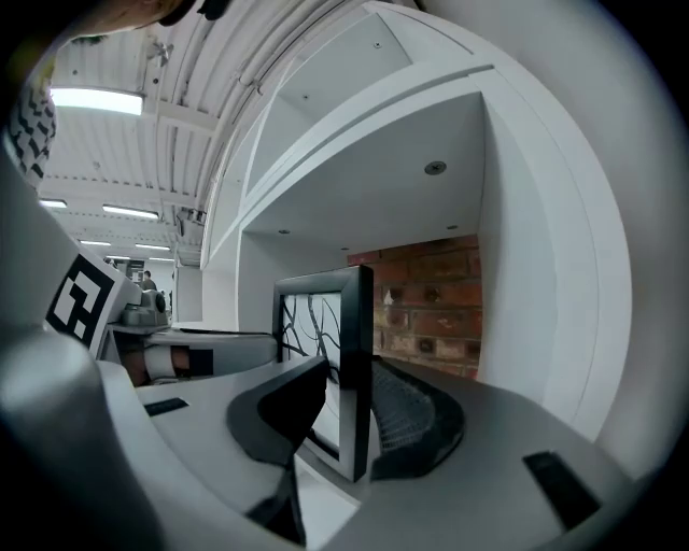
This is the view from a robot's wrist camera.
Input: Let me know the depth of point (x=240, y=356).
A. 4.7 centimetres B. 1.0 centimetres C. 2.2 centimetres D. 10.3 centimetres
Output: D. 10.3 centimetres
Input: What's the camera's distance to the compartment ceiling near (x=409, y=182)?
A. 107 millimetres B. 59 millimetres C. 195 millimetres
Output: A. 107 millimetres
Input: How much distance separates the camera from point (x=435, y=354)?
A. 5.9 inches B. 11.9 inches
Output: B. 11.9 inches
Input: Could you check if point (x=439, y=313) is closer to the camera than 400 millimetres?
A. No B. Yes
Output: B. Yes
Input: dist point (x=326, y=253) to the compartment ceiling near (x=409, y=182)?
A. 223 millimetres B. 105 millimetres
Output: A. 223 millimetres
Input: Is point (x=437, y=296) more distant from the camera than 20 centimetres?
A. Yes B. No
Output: A. Yes
